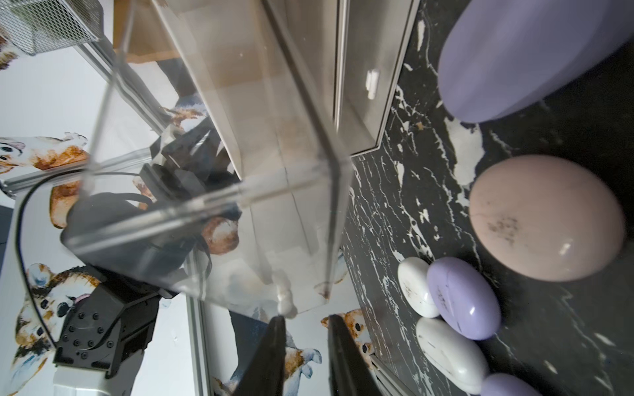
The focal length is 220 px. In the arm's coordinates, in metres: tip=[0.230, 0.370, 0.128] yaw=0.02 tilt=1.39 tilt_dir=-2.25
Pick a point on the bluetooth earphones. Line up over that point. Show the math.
Bluetooth earphones: pixel (545, 219)
Spot straight below the gripper: (509, 263)
Gap right in the picture ≈ -0.015 m, after correcting for the viewing angle (in raw pixels, the point is right of the landing spot)
Gap up in the picture ≈ 0.022 m
Picture right, in the arm's axes = (cos(yaw), sin(yaw)) = (cos(0.02), sin(0.02)) = (1.000, 0.020)
Picture up, in the arm's axes = (-sin(yaw), cos(yaw)) = (-0.020, 1.000)
Move = gap right × picture right + gap up × picture up = -0.015 × (1.000, 0.020) + 0.022 × (-0.020, 1.000) = (-0.015, 0.022) m
New position = tip + move = (0.230, 0.370) + (-0.015, 0.022) = (0.215, 0.392) m
Length of the move = √((-0.015)² + 0.022²) = 0.027 m
Already lined up (within 0.02 m)? 0.027 ≥ 0.02, so no
